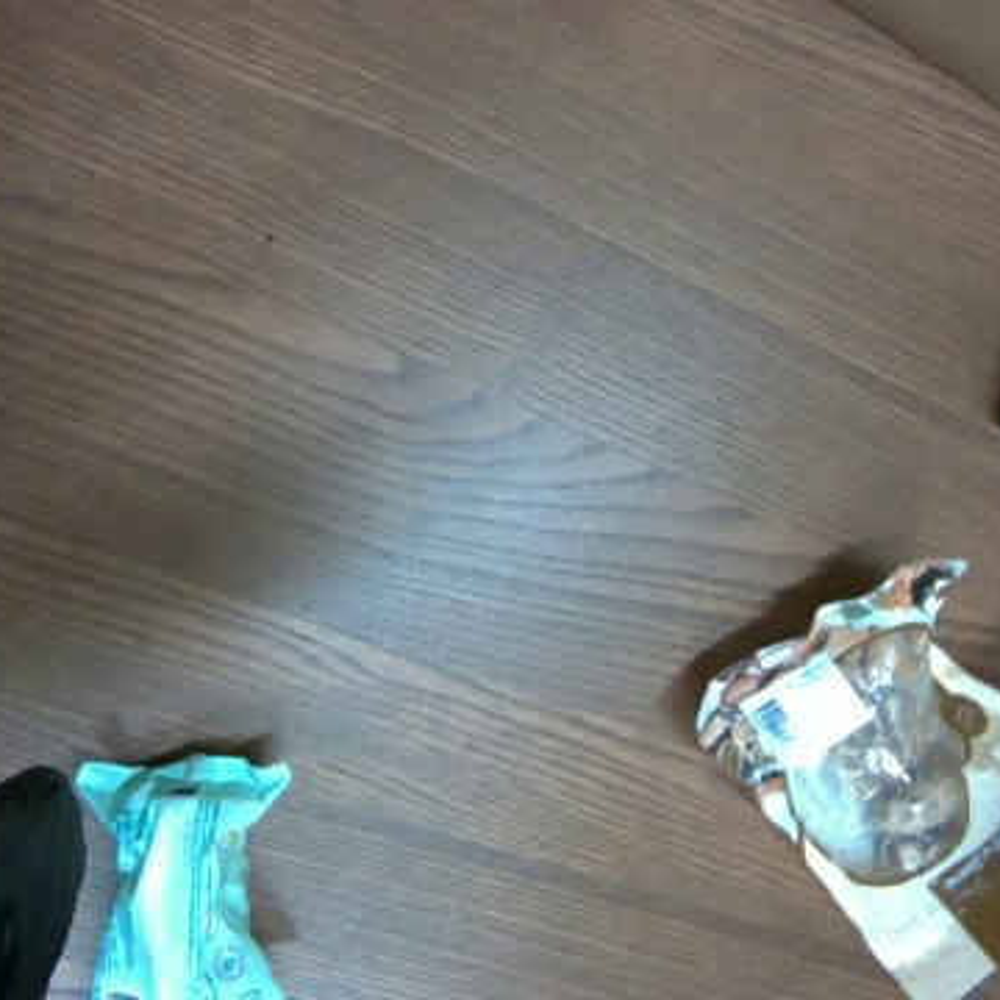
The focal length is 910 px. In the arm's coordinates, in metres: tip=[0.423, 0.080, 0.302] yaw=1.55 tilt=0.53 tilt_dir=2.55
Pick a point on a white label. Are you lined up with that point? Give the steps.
White label: pixel (776, 720)
Spot straight below the gripper: (325, 567)
Error right in the image ≈ 0.208 m
Error up in the image ≈ -0.074 m
Image right, in the arm's axes = (cos(yaw), sin(yaw)) = (cos(1.55), sin(1.55)) = (0.021, 1.000)
Image up, in the arm's axes = (-sin(yaw), cos(yaw)) = (-1.000, 0.021)
Move = error right × image right + error up × image up = 0.208 × (0.021, 1.000) + (-0.074) × (-1.000, 0.021) = (0.078, 0.206) m
New position = tip + move = (0.423, 0.080) + (0.078, 0.206) = (0.501, 0.286) m
Distance to move = √(0.078² + 0.206²) = 0.220 m
Lined up (within 0.02 m)? 0.220 ≥ 0.02, so no
